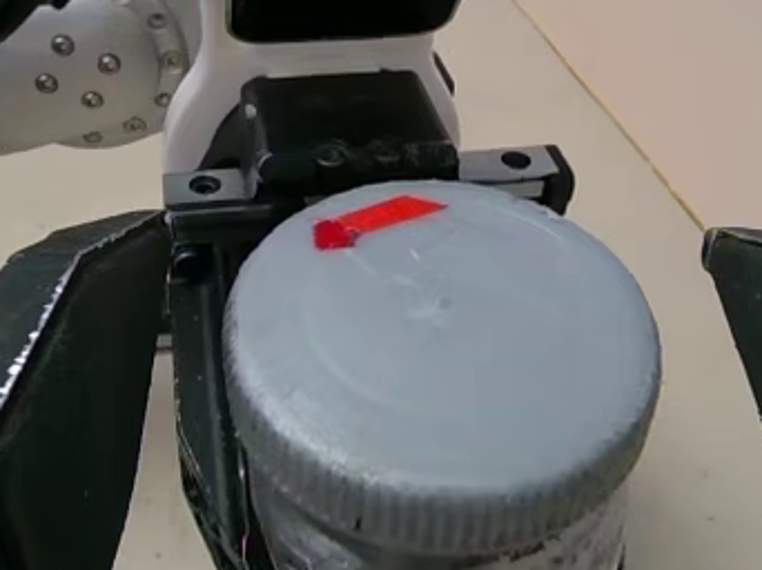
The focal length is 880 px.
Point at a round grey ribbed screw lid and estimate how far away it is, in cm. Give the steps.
Pixel: (440, 357)
Edges: (228, 368), (658, 368)
Size in the image = 658 - 228 = 430 px
Physical size ≈ 4.5 cm
Depth = focal length * physical size / size in the image = 880 * 4.5 / 430 = 9.2 cm
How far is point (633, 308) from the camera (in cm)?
9.7
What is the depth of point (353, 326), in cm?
9.0
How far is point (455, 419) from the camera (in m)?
0.082
